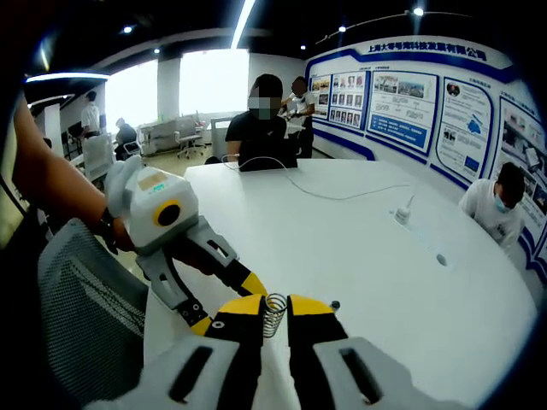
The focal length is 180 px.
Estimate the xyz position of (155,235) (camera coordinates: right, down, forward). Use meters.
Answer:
(-0.106, 0.022, 0.132)

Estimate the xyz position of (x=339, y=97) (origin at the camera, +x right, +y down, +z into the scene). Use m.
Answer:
(1.248, -2.229, 2.905)

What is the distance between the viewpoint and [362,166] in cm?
82.7

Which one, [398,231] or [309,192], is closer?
[398,231]

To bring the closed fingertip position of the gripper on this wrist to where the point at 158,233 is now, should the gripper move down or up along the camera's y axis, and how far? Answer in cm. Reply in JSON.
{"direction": "up", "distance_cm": 4.1}

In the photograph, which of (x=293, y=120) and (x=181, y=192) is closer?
(x=181, y=192)

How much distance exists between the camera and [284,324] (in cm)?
20.3

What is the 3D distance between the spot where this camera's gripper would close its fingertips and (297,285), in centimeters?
14.5

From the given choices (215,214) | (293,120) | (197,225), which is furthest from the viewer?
(293,120)

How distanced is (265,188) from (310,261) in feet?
0.959

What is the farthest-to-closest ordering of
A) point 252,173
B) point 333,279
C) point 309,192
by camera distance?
point 252,173 → point 309,192 → point 333,279

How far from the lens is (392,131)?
198.3 centimetres

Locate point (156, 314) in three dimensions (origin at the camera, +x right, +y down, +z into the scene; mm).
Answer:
(-171, 150, 182)

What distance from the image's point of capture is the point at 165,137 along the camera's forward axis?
11.167 feet

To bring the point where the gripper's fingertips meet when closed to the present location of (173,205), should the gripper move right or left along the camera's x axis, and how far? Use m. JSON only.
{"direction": "left", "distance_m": 0.091}

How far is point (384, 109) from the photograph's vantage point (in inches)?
78.84

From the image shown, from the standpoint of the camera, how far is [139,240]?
120 millimetres

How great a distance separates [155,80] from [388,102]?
479.4 centimetres

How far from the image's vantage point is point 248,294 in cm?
16.3

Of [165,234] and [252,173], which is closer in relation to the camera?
[165,234]

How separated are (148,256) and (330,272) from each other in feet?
0.870

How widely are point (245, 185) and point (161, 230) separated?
0.416m

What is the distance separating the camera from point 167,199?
0.127 meters

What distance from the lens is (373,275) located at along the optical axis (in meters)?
0.271

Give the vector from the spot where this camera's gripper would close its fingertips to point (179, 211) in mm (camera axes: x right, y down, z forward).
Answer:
(-90, -61, 18)

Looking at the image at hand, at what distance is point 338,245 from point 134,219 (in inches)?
13.08

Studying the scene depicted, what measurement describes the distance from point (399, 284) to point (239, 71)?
4800mm
